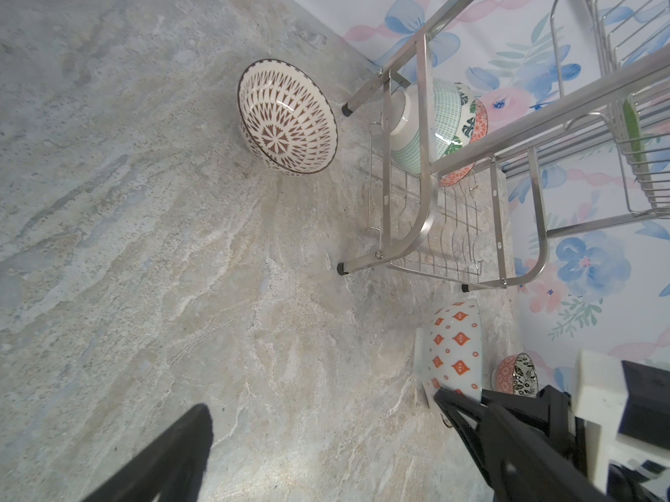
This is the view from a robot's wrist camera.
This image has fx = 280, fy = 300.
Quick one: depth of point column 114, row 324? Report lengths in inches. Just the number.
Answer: 9.2
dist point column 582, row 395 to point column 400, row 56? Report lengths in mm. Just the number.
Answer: 355
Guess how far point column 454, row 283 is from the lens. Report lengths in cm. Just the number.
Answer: 53.8
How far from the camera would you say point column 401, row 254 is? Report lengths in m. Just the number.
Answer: 0.291
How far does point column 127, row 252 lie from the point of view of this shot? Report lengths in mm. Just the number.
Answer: 248
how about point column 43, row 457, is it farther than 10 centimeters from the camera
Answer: yep
